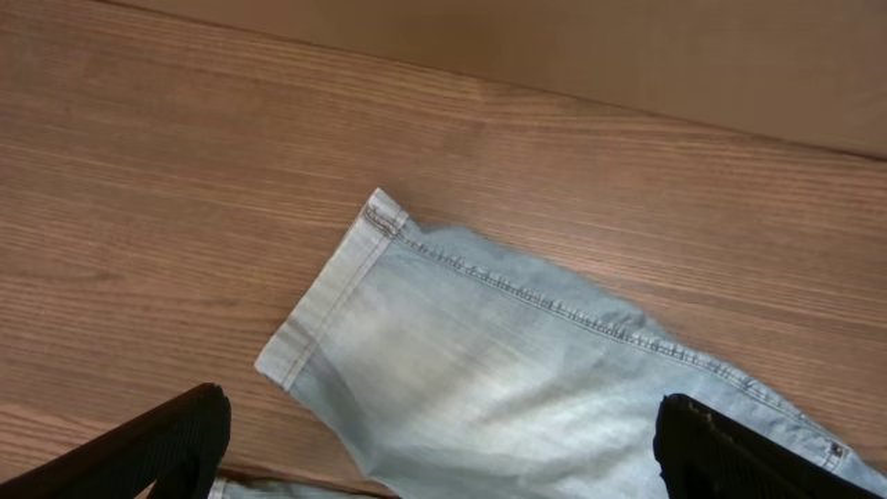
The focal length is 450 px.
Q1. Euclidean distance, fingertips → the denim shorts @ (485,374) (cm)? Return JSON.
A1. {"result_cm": 29.9}

